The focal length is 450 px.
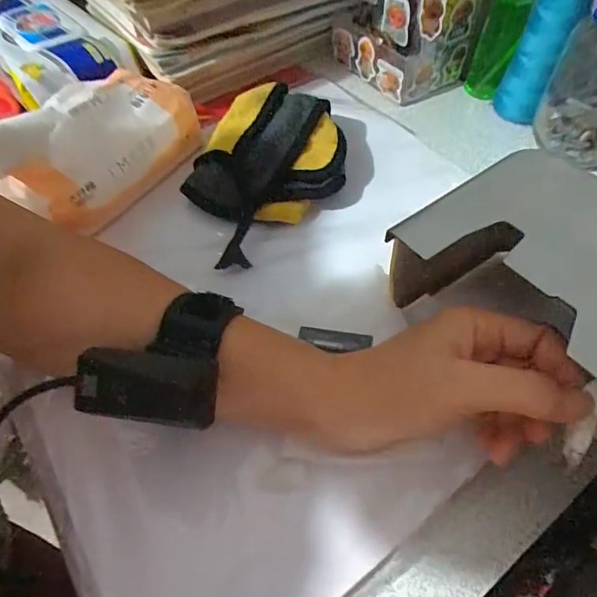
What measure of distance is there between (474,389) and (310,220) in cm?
20.0

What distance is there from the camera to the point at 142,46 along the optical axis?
0.41 meters

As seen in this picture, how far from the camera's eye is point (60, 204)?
0.33 m

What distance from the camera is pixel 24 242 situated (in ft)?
0.89

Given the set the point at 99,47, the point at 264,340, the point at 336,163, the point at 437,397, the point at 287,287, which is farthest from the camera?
the point at 99,47

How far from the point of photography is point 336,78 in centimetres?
47.9

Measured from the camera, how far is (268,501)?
250 millimetres

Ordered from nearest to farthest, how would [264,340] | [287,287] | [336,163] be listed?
[264,340] → [287,287] → [336,163]

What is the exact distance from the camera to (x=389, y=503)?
24.2cm

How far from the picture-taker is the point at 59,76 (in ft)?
1.31

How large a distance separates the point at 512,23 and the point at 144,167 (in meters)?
0.37

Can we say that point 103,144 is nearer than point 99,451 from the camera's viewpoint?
No

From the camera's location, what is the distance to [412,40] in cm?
43.8

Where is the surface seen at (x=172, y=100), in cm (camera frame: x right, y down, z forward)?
(-10.4, -16.3, 36.7)

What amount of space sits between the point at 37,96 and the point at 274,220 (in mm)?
248

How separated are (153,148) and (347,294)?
0.20 metres

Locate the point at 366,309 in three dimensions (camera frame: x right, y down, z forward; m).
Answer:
(0.046, 0.007, 0.305)

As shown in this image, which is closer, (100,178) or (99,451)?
(99,451)

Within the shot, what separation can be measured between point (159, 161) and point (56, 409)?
208 millimetres

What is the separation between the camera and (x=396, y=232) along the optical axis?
0.778 ft

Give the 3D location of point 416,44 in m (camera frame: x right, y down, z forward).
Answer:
(0.115, -0.248, 0.435)

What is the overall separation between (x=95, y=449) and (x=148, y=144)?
22.8cm
